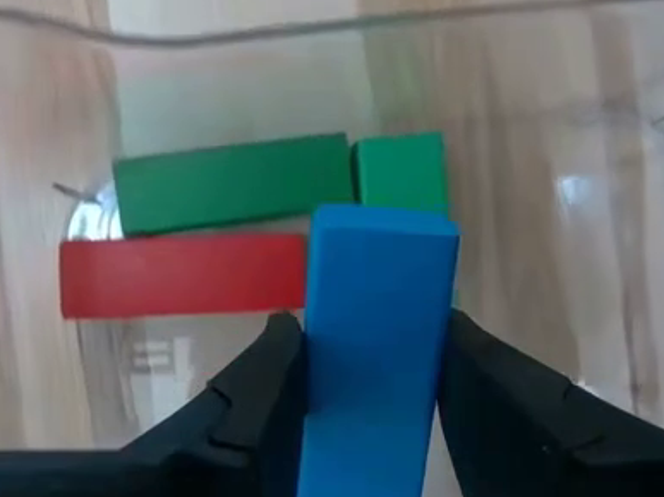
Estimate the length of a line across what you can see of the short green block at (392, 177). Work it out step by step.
Physical size: about 2.9 cm
Edges: (358, 180), (445, 173)
Size in the image = sqrt((445 - 358)^2 + (180 - 173)^2) = 87 px
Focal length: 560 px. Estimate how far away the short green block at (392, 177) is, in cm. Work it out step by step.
Distance = focal length * physical size / size in the image = 560 * 2.9 / 87 = 18.7 cm
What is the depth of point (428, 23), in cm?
20.4
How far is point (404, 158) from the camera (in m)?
0.183
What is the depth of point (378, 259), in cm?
9.0
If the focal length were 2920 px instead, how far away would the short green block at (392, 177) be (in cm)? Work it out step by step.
Distance = focal length * physical size / size in the image = 2920 * 2.9 / 87 = 97.3 cm
